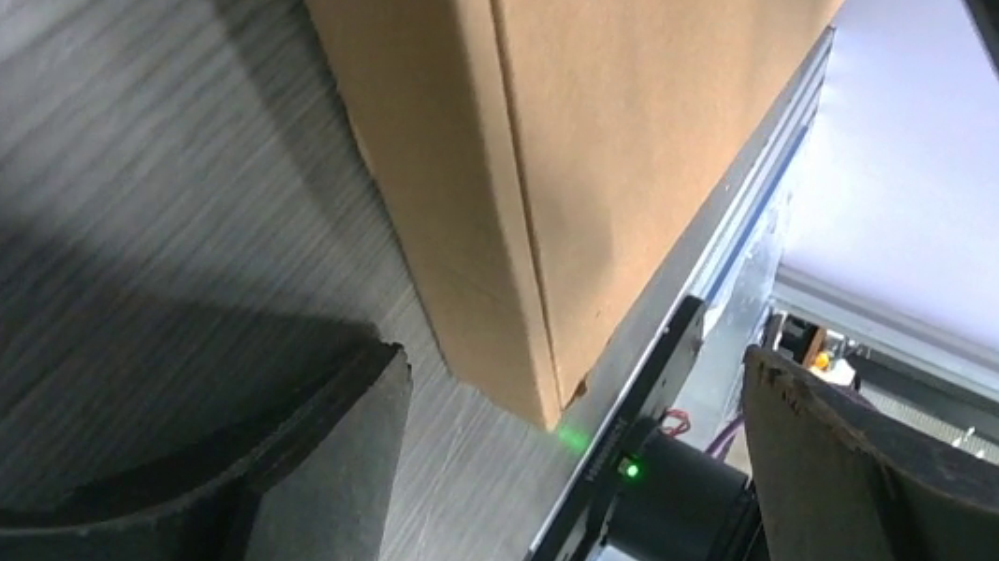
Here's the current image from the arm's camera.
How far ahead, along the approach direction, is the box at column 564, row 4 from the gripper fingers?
0.009 meters

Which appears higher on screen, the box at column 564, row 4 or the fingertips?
the box at column 564, row 4

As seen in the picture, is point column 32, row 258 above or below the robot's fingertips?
above

